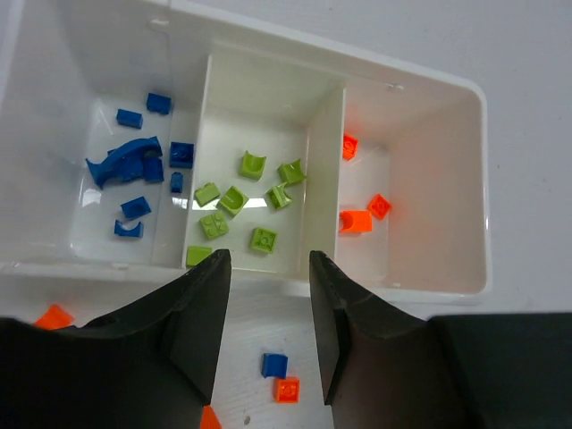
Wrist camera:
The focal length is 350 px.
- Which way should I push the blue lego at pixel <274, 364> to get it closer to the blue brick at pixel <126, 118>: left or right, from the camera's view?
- left
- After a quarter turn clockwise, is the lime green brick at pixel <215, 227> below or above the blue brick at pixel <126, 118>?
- below
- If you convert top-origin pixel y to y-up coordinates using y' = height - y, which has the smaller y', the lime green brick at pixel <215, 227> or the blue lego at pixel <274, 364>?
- the blue lego
